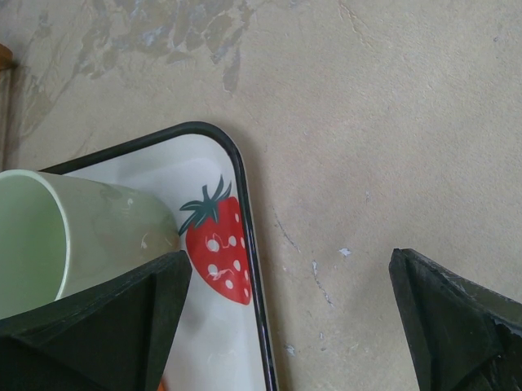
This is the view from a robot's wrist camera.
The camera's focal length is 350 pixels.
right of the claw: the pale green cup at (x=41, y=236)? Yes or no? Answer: No.
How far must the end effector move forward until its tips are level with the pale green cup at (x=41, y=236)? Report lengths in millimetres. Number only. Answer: 50
